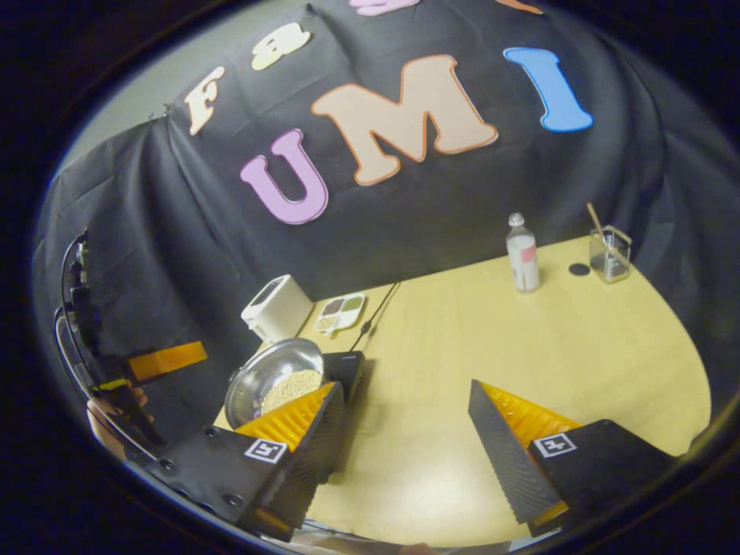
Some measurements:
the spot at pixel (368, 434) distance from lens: 0.357 m.
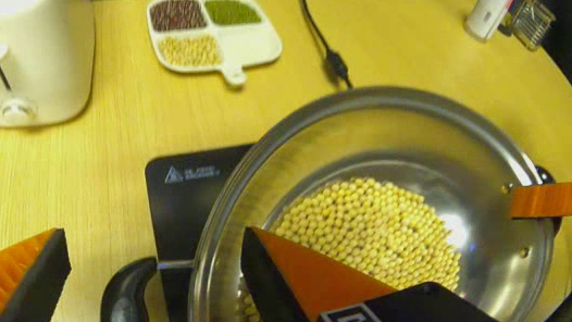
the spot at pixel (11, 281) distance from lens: 0.085 m.
